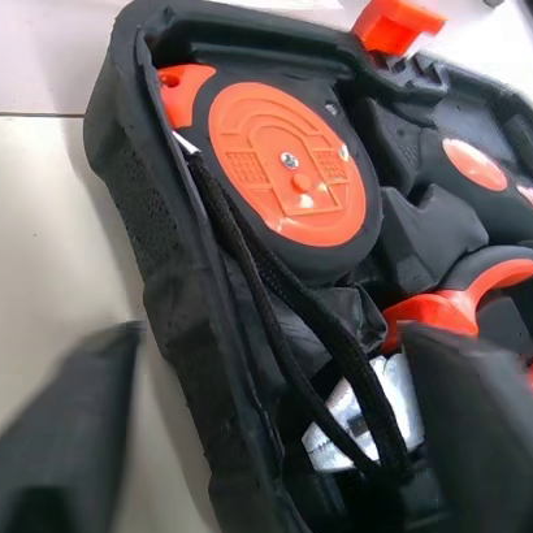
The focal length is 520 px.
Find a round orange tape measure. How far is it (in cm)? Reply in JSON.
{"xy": [289, 156], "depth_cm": 12.4}
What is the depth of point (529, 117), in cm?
24.4
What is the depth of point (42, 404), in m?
0.079
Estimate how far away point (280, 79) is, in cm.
13.7
